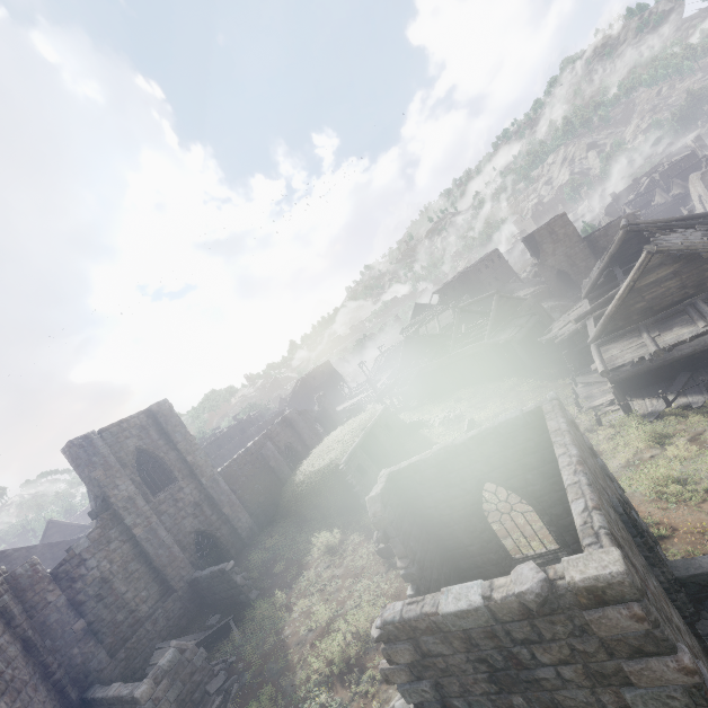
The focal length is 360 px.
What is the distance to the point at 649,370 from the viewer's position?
1677cm

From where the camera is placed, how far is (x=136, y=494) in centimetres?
1944

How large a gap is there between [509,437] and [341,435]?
16621 mm

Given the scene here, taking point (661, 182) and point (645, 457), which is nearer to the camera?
point (645, 457)

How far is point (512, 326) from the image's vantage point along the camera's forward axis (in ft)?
100

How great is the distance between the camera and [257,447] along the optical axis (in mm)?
27740

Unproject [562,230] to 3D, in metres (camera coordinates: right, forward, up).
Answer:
(26.47, 46.17, 15.58)

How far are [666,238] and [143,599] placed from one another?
33.1 m

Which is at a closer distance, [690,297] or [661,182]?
[690,297]

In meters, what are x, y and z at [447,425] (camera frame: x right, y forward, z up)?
(6.82, 26.45, -5.32)

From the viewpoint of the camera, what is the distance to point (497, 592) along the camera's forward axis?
5.32 m

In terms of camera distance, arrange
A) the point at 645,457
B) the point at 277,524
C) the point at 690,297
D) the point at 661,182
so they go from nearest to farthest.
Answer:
the point at 645,457 → the point at 690,297 → the point at 277,524 → the point at 661,182

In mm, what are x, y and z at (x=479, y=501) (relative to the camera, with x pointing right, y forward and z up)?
(3890, 11162, -4584)

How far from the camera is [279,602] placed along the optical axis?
16038 millimetres

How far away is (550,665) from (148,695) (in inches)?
529

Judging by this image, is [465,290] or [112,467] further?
[465,290]

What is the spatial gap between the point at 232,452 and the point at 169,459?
2779 cm

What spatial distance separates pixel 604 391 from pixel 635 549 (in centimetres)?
1766

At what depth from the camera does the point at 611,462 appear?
15.4 m

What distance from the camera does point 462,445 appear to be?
10.7m

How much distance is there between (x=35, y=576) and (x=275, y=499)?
1384 centimetres

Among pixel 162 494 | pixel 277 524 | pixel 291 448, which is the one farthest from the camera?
pixel 291 448

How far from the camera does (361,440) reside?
78.6 feet
